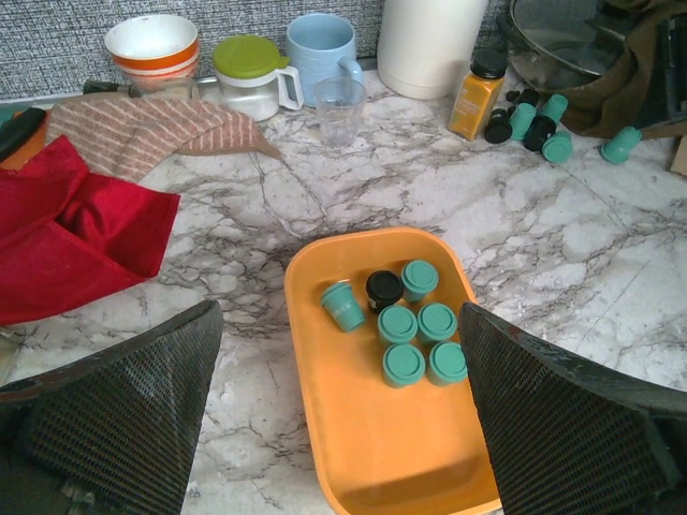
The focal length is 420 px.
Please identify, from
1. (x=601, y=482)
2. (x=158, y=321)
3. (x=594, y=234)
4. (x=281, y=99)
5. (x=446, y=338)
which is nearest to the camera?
(x=601, y=482)

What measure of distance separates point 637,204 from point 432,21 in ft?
1.150

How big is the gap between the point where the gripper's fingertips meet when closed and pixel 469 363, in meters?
0.052

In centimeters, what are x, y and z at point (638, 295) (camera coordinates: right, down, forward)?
(32.6, 4.0, 46.0)

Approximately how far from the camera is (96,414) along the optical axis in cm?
7.7

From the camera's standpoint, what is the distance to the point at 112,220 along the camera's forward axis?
1.512ft

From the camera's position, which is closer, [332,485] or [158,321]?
[332,485]

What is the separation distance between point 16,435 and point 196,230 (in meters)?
0.435

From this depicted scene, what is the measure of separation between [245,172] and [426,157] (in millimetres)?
237

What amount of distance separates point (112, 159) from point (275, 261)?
23.1cm

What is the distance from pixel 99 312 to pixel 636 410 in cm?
45.6

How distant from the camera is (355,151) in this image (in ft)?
1.820

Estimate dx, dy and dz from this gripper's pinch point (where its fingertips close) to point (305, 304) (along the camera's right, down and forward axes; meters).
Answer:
(-0.031, 0.027, 0.270)

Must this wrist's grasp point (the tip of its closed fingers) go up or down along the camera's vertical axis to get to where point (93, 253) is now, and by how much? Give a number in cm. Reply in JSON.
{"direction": "up", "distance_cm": 2.3}

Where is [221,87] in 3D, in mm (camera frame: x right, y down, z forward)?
(-156, -220, 536)

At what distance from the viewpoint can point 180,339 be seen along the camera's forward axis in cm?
11.5

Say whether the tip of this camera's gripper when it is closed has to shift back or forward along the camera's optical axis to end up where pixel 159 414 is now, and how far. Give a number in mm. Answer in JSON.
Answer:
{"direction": "back", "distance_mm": 48}

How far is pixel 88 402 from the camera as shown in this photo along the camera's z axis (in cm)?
7.5

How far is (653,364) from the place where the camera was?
0.417 m

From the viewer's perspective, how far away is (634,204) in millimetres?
532

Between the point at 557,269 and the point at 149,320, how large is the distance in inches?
17.33

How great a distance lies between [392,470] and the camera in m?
0.350

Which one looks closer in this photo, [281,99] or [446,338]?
[446,338]

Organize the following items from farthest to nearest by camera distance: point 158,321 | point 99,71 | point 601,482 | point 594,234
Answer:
point 99,71 > point 594,234 > point 158,321 > point 601,482

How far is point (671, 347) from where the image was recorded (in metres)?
0.429

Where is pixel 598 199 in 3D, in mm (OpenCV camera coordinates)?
(327, -77, 534)

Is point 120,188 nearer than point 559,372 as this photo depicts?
No
